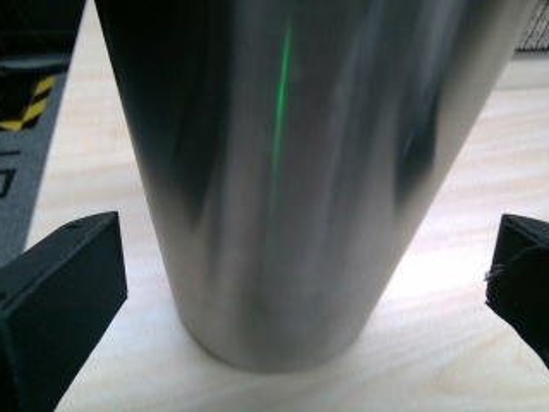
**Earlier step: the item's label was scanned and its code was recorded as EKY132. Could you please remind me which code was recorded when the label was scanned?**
The code was EKY132

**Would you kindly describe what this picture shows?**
A shiny metallic cup-shaped object stands on a pale wood-grain surface between two dark gripper fingers.

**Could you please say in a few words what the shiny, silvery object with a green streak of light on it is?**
A metal cup or tumbler

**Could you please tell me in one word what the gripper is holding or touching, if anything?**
Nothing

**From where this photo was taken, how far away is pixel (525, 189) in mm? No need to be exact.**
220 millimetres

**camera to the tumbler seen at (295, 172) distance pls
Measure in mm. No need to be exact.**
75 millimetres

